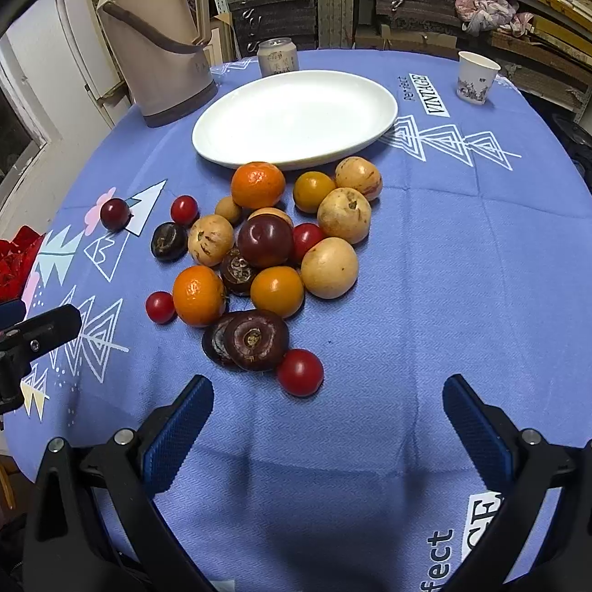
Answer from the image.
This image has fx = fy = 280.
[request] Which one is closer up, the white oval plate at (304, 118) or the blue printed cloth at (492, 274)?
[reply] The blue printed cloth.
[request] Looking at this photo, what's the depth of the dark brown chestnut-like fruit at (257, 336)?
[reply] ~17.2 cm.
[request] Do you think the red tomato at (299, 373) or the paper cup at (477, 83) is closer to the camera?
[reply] The red tomato.
